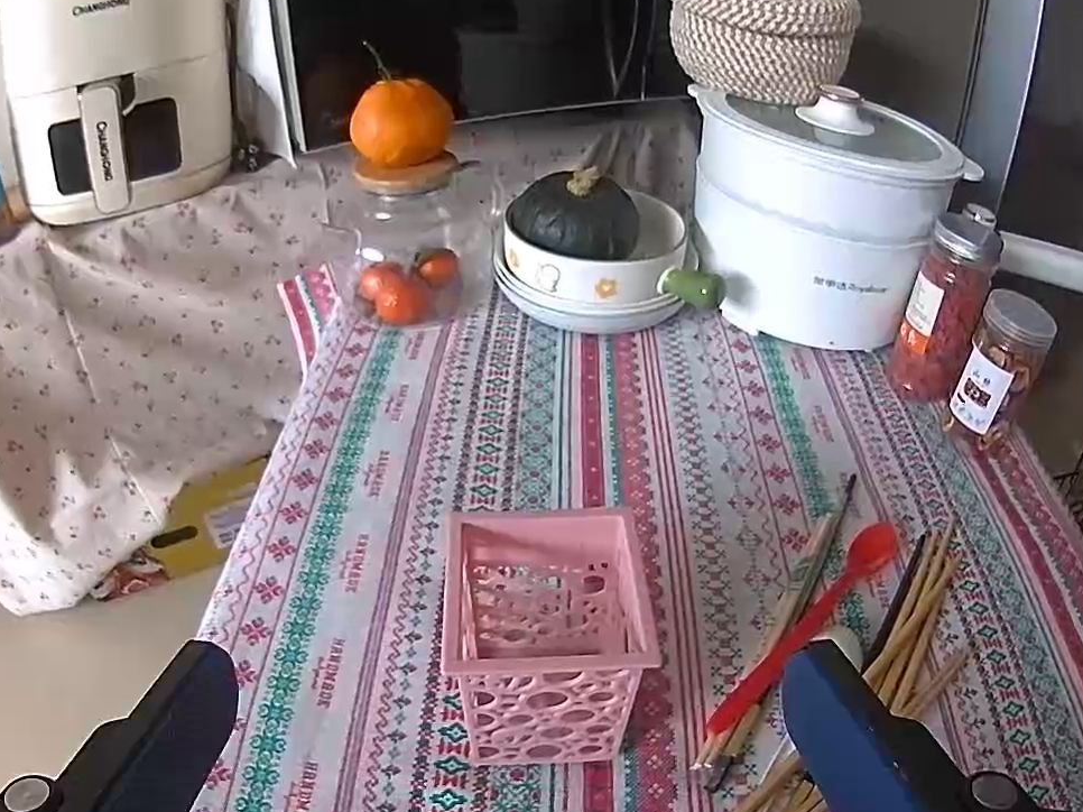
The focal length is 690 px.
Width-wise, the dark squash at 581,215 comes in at 10.6 cm.
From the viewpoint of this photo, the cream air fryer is 46.2 cm away.
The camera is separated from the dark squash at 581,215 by 51.8 cm.
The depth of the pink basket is 33.8 cm.
